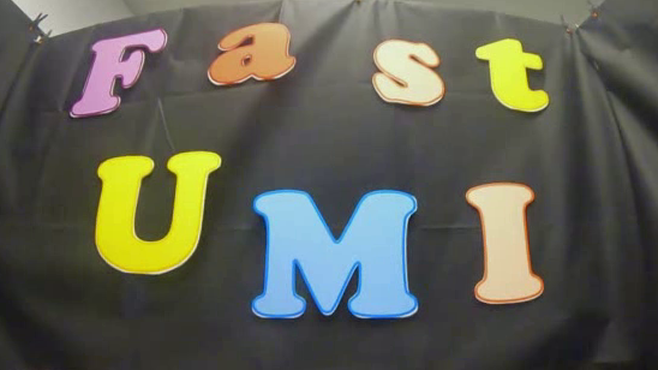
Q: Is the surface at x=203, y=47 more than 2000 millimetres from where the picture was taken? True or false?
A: False.
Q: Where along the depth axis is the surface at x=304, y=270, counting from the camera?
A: About 793 millimetres.
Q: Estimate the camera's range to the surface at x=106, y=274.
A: About 805 millimetres.
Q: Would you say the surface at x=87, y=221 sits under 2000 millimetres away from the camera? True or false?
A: True.
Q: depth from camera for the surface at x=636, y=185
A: About 733 millimetres.
